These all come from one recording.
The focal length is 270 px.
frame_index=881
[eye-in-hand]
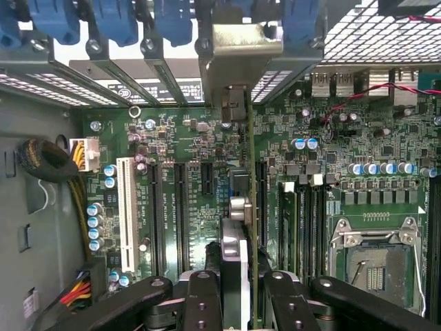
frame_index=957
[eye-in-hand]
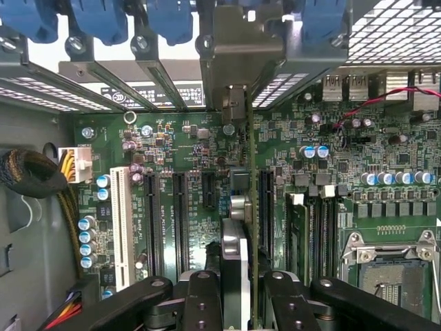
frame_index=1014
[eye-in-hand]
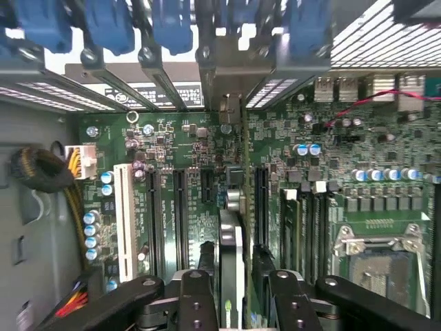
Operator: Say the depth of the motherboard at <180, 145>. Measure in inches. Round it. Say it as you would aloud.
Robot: Eight inches.
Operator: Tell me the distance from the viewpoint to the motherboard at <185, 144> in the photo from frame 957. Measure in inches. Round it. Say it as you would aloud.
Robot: Eight inches.
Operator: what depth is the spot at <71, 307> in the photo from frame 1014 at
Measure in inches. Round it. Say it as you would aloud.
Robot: Seven inches.
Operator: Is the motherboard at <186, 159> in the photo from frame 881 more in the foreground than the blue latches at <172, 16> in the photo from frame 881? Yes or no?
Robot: No.
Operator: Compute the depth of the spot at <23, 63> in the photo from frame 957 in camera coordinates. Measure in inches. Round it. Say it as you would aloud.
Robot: Three inches.
